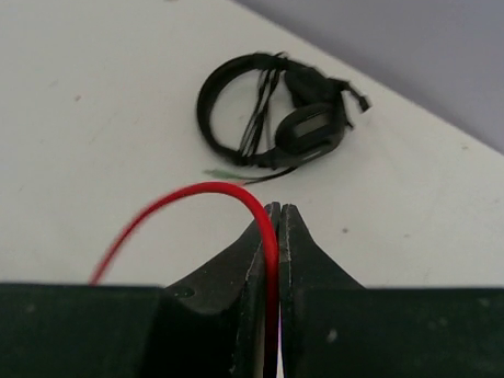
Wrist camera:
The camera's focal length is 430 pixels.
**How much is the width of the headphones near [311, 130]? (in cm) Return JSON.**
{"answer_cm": 19.6}

